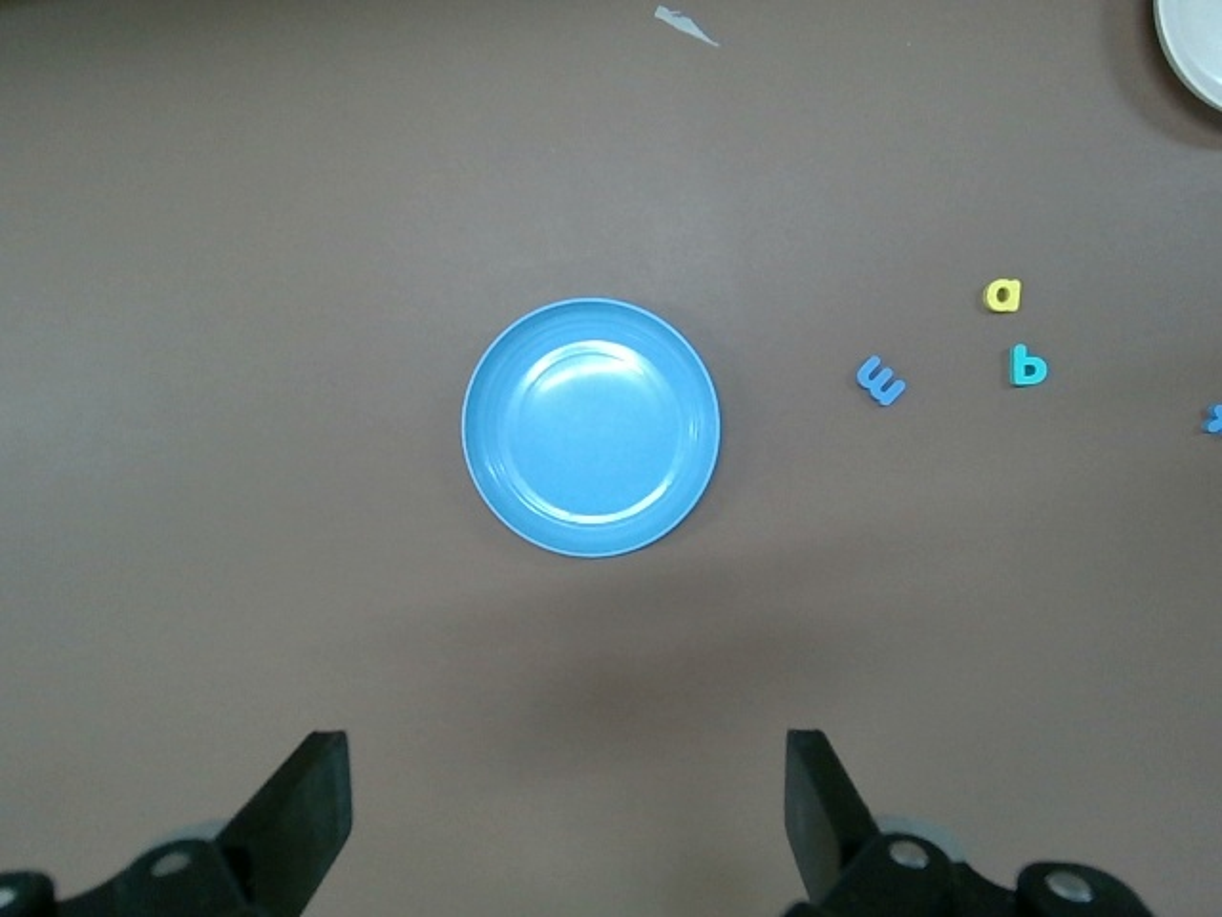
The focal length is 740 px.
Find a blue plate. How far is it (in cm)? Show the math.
Pixel: (592, 421)
Edges: (590, 298), (590, 556)
Size in the image = 556 - 298 = 258 px
Actual size ≈ 19.9 cm
Distance = focal length · actual size / size in the image = 740 · 19.9 / 258 = 57.1 cm
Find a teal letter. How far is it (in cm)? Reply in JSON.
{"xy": [1028, 371], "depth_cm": 57.6}
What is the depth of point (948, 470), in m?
0.586
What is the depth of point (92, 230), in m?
0.587
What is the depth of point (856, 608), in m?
0.597
